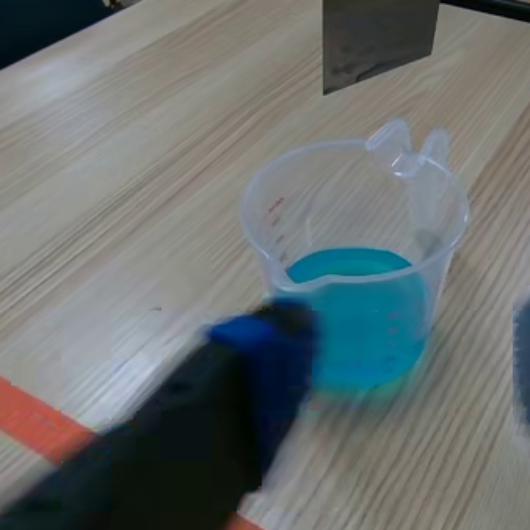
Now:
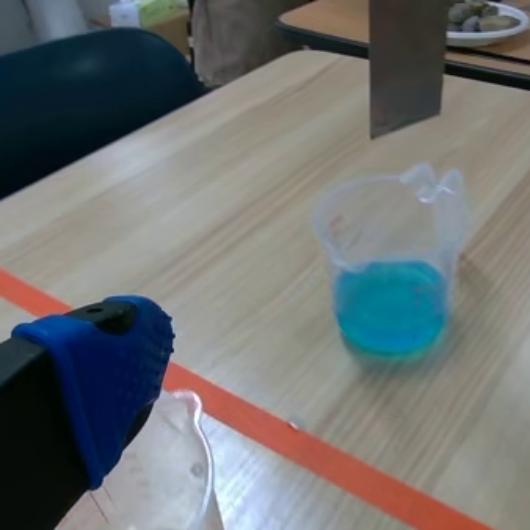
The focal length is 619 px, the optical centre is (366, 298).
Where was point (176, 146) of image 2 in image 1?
[68, 85]
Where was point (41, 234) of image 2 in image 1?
out of view
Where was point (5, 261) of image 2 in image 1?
out of view
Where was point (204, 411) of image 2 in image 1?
hidden
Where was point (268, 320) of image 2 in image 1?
[187, 337]
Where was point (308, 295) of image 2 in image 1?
[241, 298]
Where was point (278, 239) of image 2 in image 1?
[200, 215]
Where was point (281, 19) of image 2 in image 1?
out of view
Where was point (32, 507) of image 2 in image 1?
on the gripper
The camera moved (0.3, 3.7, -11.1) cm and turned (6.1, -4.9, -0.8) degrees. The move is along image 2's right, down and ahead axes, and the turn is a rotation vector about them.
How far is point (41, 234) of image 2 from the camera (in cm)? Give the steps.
Match in image 1: out of view, so can't triangulate
Depth ≈ 52.3 cm
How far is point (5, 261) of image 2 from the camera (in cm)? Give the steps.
Match in image 1: out of view, so can't triangulate
Depth ≈ 49.5 cm
